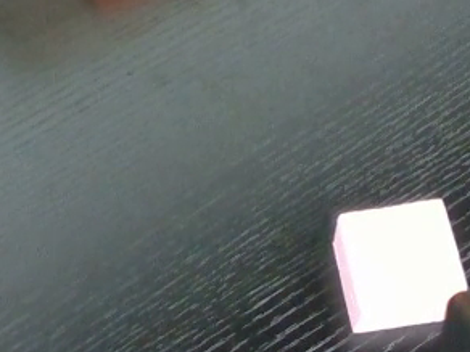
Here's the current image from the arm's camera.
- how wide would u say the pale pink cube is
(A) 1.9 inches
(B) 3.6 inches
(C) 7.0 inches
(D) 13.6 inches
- (A) 1.9 inches
